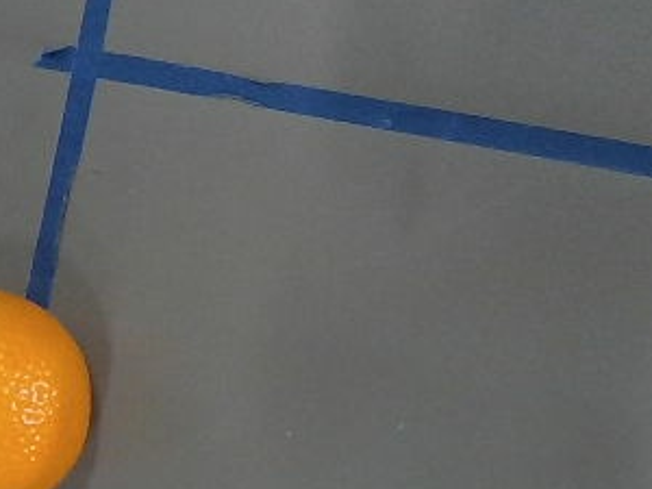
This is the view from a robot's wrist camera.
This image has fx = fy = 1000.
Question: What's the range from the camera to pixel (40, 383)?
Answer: 13.1 inches

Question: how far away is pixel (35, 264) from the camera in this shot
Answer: 14.9 inches

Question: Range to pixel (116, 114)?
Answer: 14.5 inches

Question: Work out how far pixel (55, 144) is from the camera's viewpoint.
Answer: 14.8 inches

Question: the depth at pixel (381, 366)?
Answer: 13.5 inches

